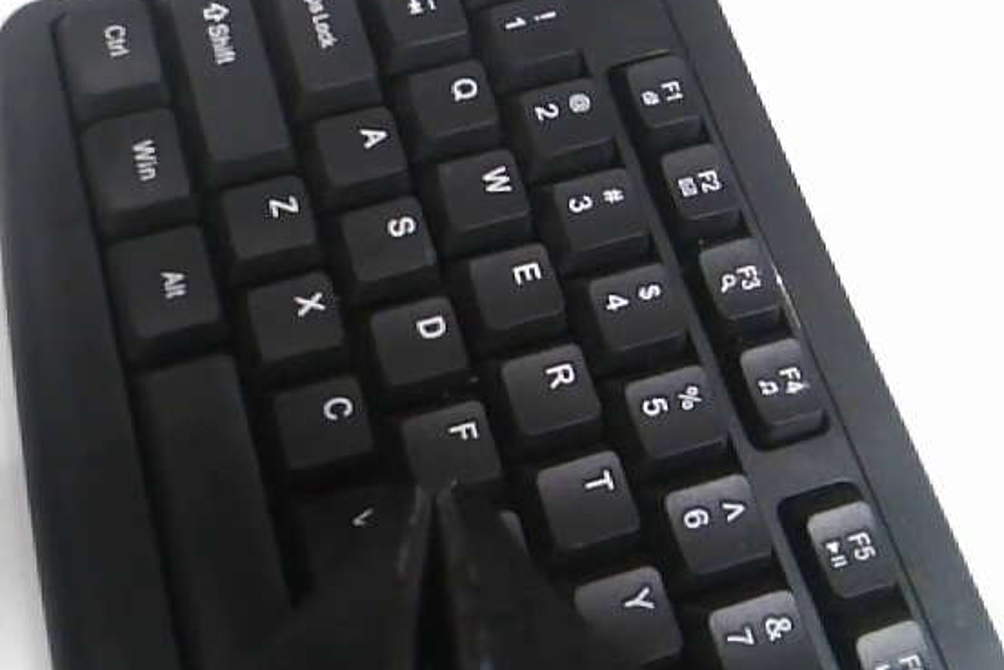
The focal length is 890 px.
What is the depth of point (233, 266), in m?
0.155
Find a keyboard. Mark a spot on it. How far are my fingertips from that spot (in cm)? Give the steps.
Where the fingertips would meet: pixel (432, 597), depth: about 12.0 cm
Keyboard: pixel (368, 223), depth: about 15.8 cm
Ahead = object depth - fingertip depth = 15.8 - 12.0 = 3.8 cm
Right of the fingertips: about -1.1 cm
Down from the fingertips: about -5.5 cm
Straight-line distance = sqrt(ahead^2 + right^2 + down^2) = sqrt(3.8^2 + (-1.1)^2 + (-5.5)^2) = 6.8 cm
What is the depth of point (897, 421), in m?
0.154
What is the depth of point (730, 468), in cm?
15.0
